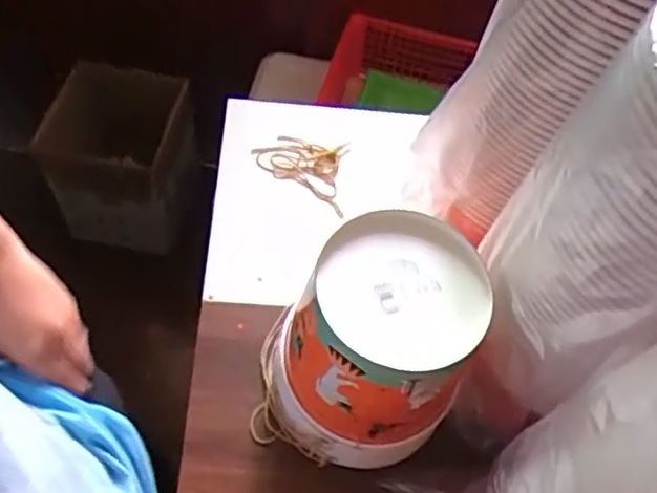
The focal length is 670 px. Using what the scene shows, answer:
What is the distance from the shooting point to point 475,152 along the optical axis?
0.560m

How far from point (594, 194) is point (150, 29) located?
1.136m

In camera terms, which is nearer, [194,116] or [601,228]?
[601,228]

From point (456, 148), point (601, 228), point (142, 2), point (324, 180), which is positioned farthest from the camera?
point (142, 2)

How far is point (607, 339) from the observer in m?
0.398

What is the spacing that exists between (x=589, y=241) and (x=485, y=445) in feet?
0.901

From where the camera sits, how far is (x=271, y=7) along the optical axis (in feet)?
4.166

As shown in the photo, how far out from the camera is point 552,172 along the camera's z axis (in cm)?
40.5

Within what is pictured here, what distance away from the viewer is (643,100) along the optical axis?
0.311 meters

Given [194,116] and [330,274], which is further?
[194,116]

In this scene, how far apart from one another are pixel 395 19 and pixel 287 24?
22.6 centimetres

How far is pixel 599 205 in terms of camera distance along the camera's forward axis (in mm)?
360

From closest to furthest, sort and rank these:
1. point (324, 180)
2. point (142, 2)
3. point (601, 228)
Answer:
point (601, 228), point (324, 180), point (142, 2)

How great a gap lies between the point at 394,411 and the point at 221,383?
201 millimetres

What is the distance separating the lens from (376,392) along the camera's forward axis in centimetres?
47.6

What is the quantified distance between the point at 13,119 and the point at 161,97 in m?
0.311

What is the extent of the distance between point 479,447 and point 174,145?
107.3 centimetres

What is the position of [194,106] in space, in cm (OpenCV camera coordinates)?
(-29.3, -30.7, 146.2)

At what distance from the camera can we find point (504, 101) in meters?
0.508

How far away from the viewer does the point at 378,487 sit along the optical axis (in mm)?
598

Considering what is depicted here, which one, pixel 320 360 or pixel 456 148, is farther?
pixel 456 148

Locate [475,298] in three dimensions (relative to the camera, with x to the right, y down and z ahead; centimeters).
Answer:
(10.7, 3.8, 48.5)

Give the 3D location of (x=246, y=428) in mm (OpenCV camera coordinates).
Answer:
(-76, 168, 616)
